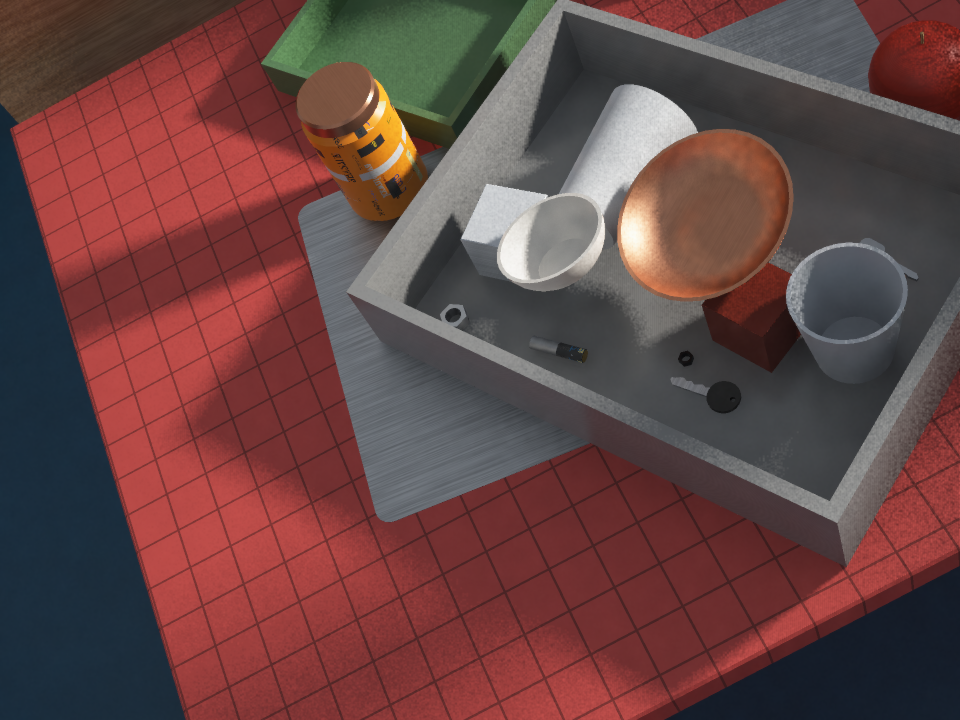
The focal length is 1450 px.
Operator: What's the distance from my viewpoint to the battery near 558,349? (in mm)
Robot: 1071mm
Operator: Estimate how far from the lens the cup near 849,309 is. (in mm)
Robot: 1015mm
Operator: What's the depth of the jar near 360,140 in this frame? (in mm)
Robot: 1102mm
Operator: Find the depth of point 517,85. (in mm)
Robot: 1136mm
